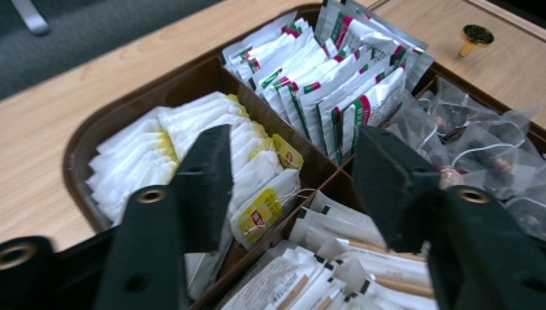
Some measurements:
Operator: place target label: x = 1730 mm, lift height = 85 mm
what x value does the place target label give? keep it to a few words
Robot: 1730 mm
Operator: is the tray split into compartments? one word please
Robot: yes
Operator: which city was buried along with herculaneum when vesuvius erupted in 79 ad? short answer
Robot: pompeii
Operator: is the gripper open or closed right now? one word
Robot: open
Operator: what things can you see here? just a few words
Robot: tea bags, paper packets, clear pouches, brown tray
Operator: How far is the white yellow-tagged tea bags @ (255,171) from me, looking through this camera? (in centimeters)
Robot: 19.5
